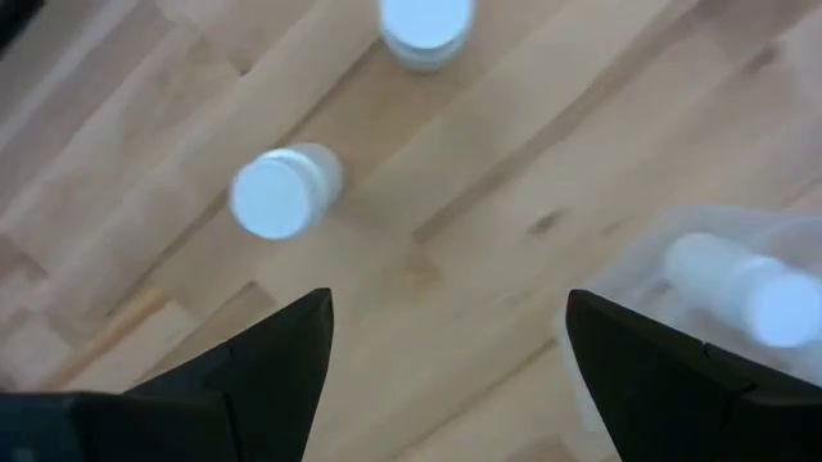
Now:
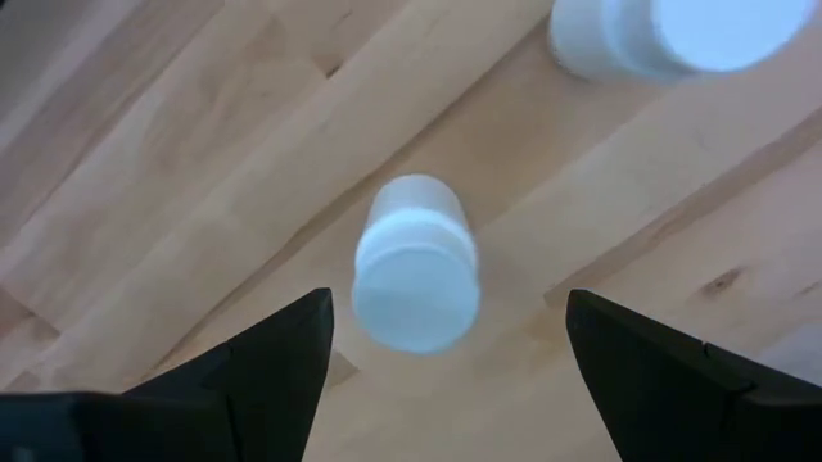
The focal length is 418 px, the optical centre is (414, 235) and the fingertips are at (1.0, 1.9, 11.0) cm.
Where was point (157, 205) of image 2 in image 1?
[124, 170]
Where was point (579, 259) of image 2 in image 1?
[435, 205]
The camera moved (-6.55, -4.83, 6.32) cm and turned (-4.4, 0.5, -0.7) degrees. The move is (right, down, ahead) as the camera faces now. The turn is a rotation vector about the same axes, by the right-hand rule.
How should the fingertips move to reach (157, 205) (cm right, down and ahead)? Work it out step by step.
Same point in image 1: (124, 170)
Lens distortion: small
With the camera's turn undone = (124, 170) rotated by (4.4, -0.5, 0.7) degrees = (115, 132)
Shift in y = 132 - 205 = -73 px
Pixels from centre = 132 - 235 = -103 px
Depth = (focal length · move down - pixels from centre · move ahead) / shift = (418 · (-4.83) - (-103) · 6.32) / (-73) = (-2018.94 - (-650.96)) / (-73) = -1367.98 / (-73) = 18.7 cm
Right of the camera = (x - centre x) · depth / focal length = (157 - 414) · 18.7 / 418 = -11.5 cm
Down from the camera = (y - centre y) · depth / focal length = (205 - 235) · 18.7 / 418 = -1.3 cm
From the fingertips = (right, down, depth) - fingertips = (-11.5, -1.3, 18.7) - (1.0, 1.9, 11.0) = (-12.5, -3.2, 7.7) cm
Would closing now pinch that exact spot? no
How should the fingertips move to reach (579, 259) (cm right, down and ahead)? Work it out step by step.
Same point in image 1: (435, 205)
Lens distortion: small
With the camera's turn undone = (435, 205) rotated by (4.4, -0.5, 0.7) degrees = (432, 173)
Shift in x = 432 - 579 = -147 px
Pixels from centre = 432 - 414 = 18 px
Depth = (focal length · move right - pixels from centre · move ahead) / shift = (418 · (-6.55) - 18 · 6.32) / (-147) = (-2737.9 - 113.76) / (-147) = -2851.66 / (-147) = 19.4 cm
Right of the camera = (x - centre x) · depth / focal length = (579 - 414) · 19.4 / 418 = 7.7 cm
Down from the camera = (y - centre y) · depth / focal length = (259 - 235) · 19.4 / 418 = 1.1 cm
From the fingertips = (right, down, depth) - fingertips = (7.7, 1.1, 19.4) - (1.0, 1.9, 11.0) = (6.7, -0.8, 8.4) cm
Would closing now pinch that exact spot? no
